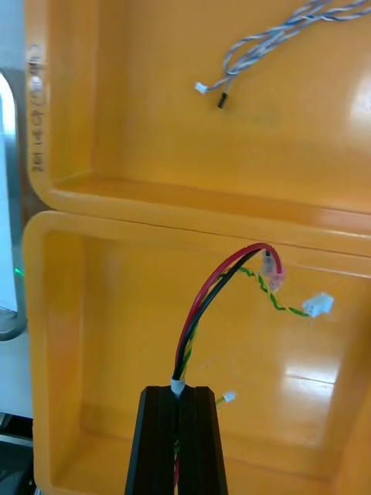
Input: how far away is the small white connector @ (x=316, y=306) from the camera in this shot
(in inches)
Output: 11.3 in
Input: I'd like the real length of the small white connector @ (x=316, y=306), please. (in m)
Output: 0.027 m
